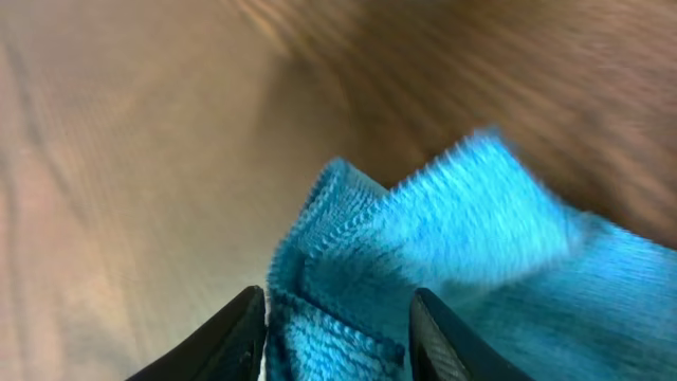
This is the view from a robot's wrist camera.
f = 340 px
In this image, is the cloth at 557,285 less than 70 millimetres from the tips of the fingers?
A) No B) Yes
A
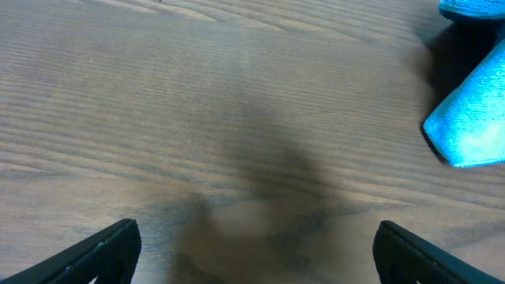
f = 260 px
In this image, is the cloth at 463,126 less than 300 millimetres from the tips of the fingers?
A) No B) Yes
B
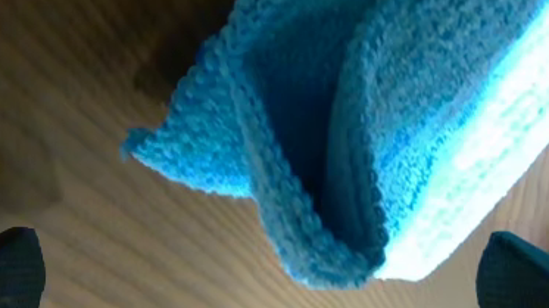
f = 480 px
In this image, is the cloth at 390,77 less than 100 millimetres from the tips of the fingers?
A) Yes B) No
A
